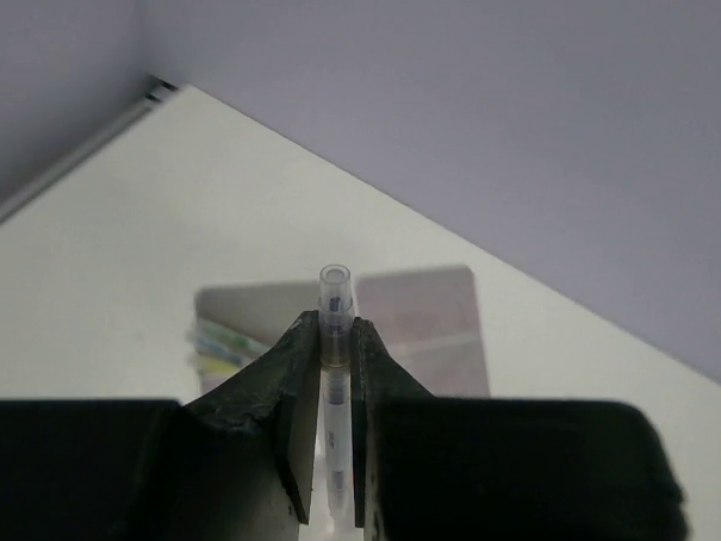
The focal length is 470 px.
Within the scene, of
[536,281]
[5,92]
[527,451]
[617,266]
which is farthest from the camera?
[536,281]

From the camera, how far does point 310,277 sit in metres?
0.455

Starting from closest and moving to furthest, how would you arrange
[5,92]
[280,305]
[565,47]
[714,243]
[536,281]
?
[280,305] < [565,47] < [5,92] < [714,243] < [536,281]

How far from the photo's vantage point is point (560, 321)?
521 mm

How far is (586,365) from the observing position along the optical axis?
498 mm

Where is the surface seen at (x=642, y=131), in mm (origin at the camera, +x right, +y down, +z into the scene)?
(230, -113, 382)

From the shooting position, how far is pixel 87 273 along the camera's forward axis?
1.282ft

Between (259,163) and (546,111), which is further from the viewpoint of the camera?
(259,163)

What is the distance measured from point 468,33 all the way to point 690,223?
26.0 centimetres

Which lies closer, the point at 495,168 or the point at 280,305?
the point at 280,305

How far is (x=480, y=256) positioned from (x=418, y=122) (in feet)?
0.561

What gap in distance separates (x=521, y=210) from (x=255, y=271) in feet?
0.904

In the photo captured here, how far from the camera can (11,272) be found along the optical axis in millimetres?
373

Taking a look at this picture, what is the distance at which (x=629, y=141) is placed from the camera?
39.1cm

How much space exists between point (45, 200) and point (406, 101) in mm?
345

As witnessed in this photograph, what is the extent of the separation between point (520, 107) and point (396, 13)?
0.435ft

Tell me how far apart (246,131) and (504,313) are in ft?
1.159

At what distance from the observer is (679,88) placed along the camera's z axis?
349 mm

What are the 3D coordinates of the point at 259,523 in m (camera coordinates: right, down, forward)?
(-0.015, 0.037, 0.067)

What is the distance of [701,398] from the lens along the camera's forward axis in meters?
0.521

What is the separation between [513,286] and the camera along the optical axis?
1.733ft

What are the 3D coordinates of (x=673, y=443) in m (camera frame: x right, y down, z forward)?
(0.322, 0.178, 0.476)

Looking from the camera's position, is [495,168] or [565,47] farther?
[495,168]
